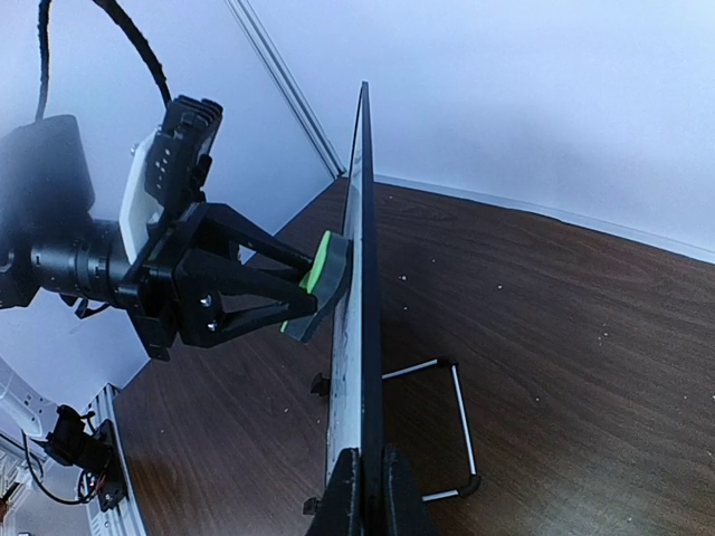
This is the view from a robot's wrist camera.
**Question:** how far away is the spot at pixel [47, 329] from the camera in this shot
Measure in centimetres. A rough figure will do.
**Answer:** 56 cm

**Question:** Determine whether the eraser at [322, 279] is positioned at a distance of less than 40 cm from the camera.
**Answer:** yes

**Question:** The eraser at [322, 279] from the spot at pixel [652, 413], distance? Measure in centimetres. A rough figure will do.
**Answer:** 31 cm

